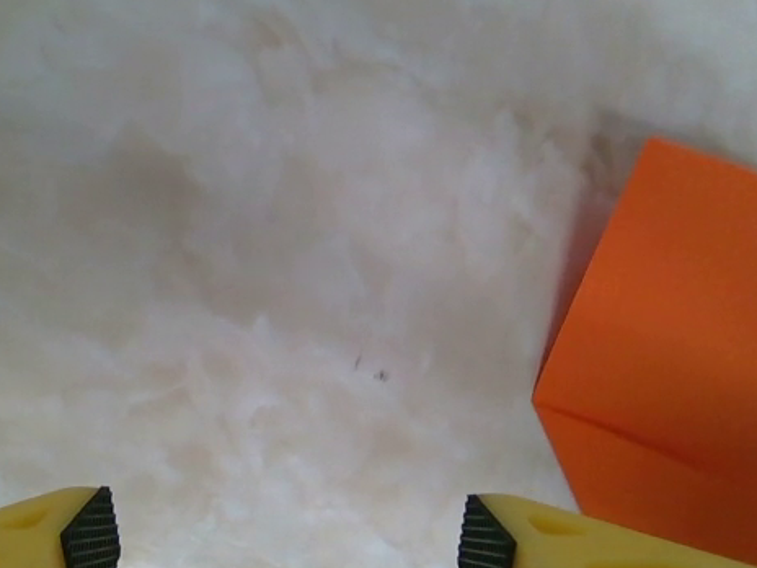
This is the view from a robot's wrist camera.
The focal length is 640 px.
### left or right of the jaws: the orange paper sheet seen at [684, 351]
Right

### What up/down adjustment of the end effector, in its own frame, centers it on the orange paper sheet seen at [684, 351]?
4.7 centimetres down

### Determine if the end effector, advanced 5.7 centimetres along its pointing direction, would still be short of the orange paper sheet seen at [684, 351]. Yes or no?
Yes

